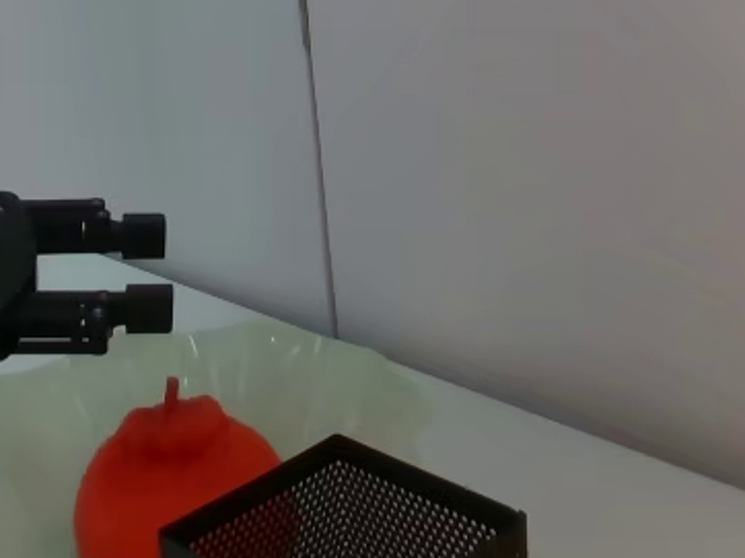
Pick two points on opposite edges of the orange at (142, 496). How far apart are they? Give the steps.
True span ≈ 8.0 cm
Opposite edges: (80, 556), (229, 414)
Span in the image = √((229 - 80)² + (556 - 414)²) = 206 px
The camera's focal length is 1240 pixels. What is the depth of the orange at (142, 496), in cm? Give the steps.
Depth = focal length × true span / span in the image = 1240 × 8.0 / 206 = 48.2 cm
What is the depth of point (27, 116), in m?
0.950
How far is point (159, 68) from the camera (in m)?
0.802
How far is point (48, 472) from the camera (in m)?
0.564
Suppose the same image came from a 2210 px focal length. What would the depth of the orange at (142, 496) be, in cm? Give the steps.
Depth = focal length × true span / span in the image = 2210 × 8.0 / 206 = 85.8 cm
